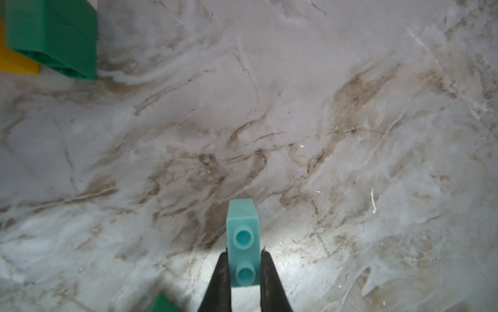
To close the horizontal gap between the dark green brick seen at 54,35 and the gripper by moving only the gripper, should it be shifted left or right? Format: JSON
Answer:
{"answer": "left"}
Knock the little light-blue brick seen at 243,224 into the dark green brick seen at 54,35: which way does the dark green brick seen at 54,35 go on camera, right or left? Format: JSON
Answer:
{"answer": "left"}
